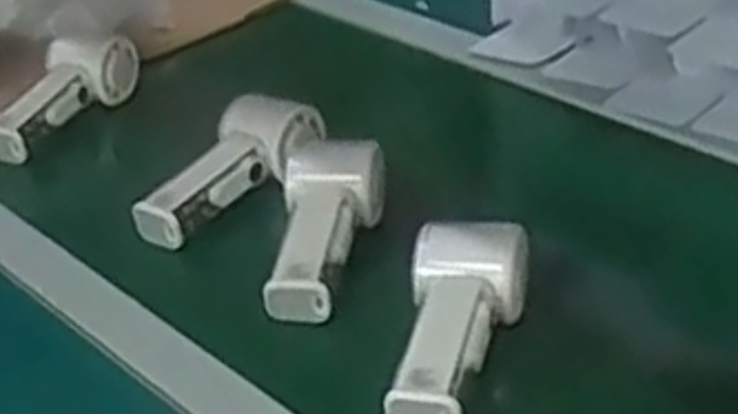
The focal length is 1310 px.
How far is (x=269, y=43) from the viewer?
127.1 centimetres

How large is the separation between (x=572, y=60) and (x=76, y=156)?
416mm

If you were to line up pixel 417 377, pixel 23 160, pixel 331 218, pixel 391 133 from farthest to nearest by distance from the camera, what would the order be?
pixel 391 133 > pixel 23 160 > pixel 331 218 > pixel 417 377

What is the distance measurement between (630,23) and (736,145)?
0.14m

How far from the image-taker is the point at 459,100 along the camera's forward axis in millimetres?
1425

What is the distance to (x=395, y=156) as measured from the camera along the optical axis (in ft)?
4.88

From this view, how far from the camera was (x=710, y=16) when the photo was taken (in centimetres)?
99.4

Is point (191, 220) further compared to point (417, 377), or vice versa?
point (191, 220)

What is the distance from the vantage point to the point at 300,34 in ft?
4.19

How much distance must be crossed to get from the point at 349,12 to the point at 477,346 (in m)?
0.59

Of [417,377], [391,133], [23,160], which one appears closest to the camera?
[417,377]

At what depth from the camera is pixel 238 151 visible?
3.021ft

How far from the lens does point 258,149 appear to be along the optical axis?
36.29 inches

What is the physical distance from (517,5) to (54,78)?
398 millimetres

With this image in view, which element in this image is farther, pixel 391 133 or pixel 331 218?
pixel 391 133

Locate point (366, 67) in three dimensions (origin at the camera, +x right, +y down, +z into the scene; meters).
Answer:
(-0.003, -0.142, 1.348)

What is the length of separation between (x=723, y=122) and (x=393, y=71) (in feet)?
1.43

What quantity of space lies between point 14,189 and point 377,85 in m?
0.45

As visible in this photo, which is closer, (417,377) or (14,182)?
(417,377)

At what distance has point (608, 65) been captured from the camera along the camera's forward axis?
3.533 feet

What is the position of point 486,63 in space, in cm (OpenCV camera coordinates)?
(9.9, -12.2, 114.2)

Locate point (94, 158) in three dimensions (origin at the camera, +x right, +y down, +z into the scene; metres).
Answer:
(-0.232, -0.042, 1.096)

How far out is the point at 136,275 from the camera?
0.94 m
